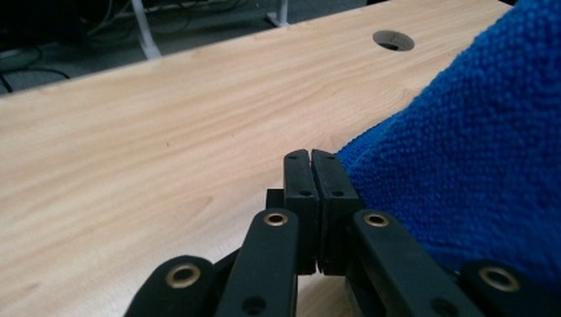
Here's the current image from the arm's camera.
> From the viewpoint of this shot, is the spot at 319,126 under 54 centimetres away?
Yes
> Tell me the distance from the viewpoint to the spot at 351,259. In cm, please. Roughly is fine.
8
> Depth estimate for the spot at 111,192, please. In cm, please. Roughly is fine.
19
> Is the spot at 28,58 more in the foreground than the spot at 220,176?
No
> Tell me the distance from the viewpoint to the spot at 367,65. In cm, please. Roughly is fine.
30
> Estimate depth: the spot at 192,15. In cm, please. Roughly is fine.
168
> In three-dimensional space, how far apart are the spot at 319,126 and the spot at 28,58? In cm, please. Roughly is fine.
166
